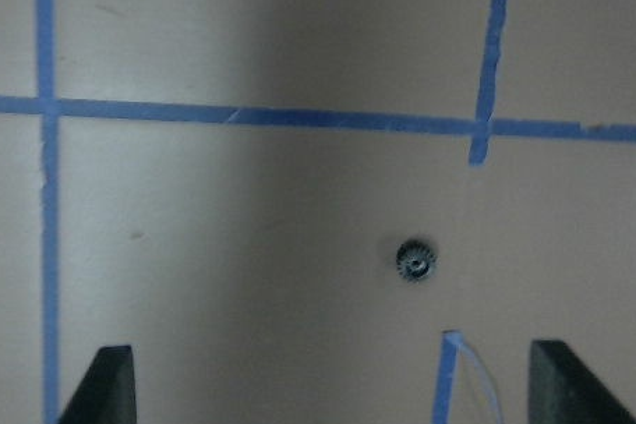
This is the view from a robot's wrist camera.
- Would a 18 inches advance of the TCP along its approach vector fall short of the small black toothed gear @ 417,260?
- no
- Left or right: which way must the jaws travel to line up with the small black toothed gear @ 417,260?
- right
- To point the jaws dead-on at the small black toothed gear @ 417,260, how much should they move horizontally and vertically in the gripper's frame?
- 2.5 inches to the right and 1.6 inches down
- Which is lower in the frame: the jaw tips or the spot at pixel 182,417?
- the spot at pixel 182,417
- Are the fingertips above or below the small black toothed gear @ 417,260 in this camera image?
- below
